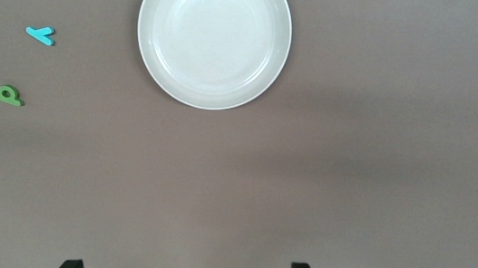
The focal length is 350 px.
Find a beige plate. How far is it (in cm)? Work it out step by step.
Location: (214, 29)
Endpoints: (137, 30), (291, 30)
Span in pixels = 291 - 137 = 154 px
Physical span ~ 19.8 cm
Distance = focal length * physical span / span in pixels = 350 * 19.8 / 154 = 45.0 cm
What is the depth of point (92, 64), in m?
0.484
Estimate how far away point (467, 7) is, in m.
0.468
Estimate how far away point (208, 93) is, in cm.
49.3
